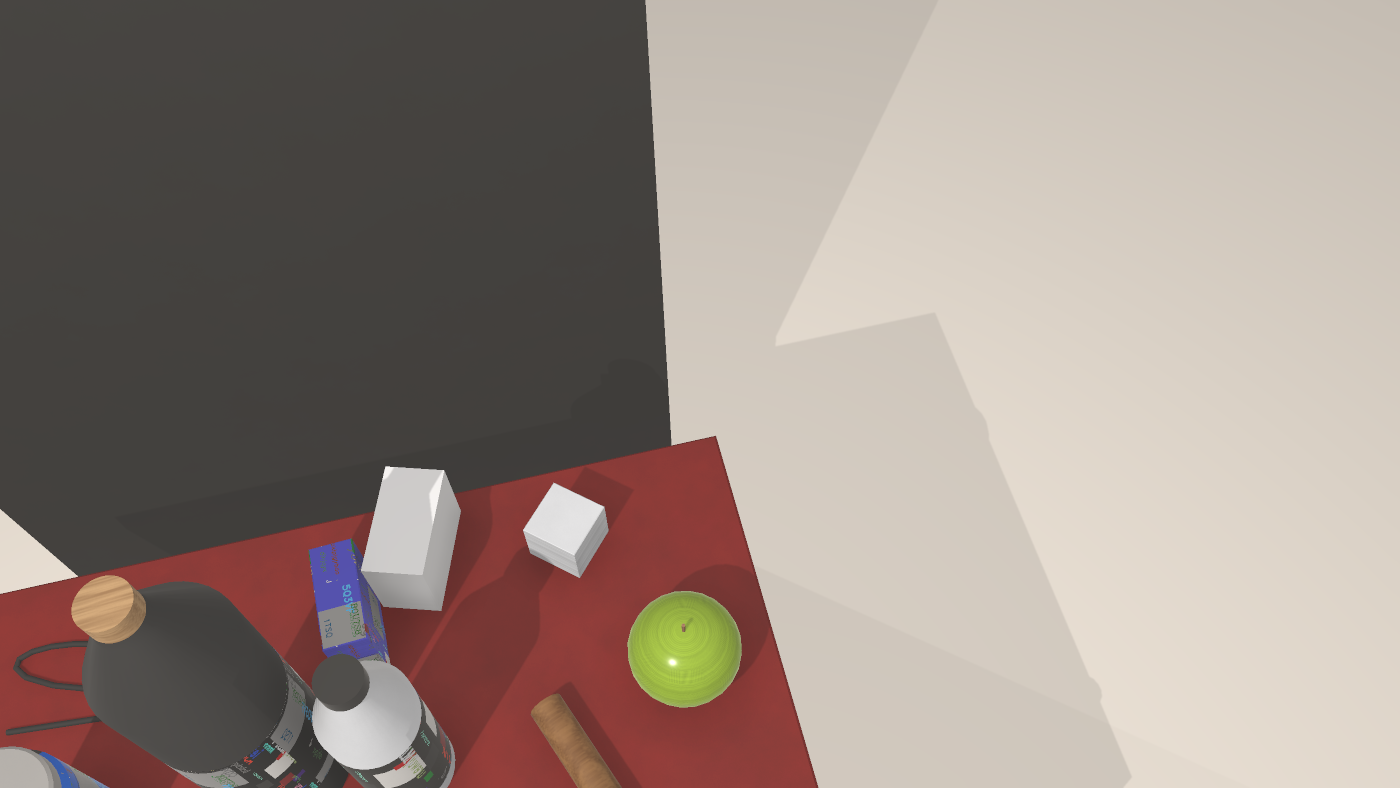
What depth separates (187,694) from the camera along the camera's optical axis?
64.1 centimetres

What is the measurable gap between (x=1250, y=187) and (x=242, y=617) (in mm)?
1986

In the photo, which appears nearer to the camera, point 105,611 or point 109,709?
point 105,611

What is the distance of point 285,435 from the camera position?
1324 mm

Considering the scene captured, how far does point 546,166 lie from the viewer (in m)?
1.070

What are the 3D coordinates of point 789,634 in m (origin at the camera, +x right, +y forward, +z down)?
(0.128, 1.737, 0.345)

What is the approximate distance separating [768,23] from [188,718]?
199.9cm

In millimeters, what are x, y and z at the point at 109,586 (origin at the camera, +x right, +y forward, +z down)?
(-295, 605, 96)

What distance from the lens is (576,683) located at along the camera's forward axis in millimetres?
896

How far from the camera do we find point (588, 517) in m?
0.916

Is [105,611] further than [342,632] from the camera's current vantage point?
No

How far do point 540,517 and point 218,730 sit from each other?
0.981 ft

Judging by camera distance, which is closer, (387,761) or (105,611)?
(105,611)

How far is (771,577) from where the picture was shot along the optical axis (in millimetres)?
1783

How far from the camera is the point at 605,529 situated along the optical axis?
3.112ft

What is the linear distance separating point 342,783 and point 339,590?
136 mm

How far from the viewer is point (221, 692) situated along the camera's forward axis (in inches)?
25.78
